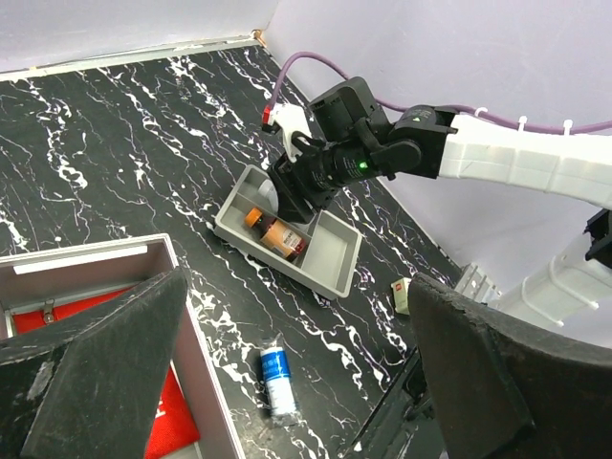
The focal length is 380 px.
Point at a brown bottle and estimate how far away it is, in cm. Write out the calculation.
Location: (281, 239)
Edges: (246, 214), (300, 253)
Apparent size = √((300 − 246)² + (253 − 214)²) = 67 px
Real size ≈ 10.2 cm
Distance from the camera = focal length × real size / apparent size = 380 × 10.2 / 67 = 57.9 cm
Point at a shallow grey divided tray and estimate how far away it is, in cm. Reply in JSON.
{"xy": [323, 268], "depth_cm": 63.6}
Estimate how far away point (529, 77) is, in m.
0.624
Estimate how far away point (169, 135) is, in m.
0.619
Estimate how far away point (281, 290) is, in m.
0.574
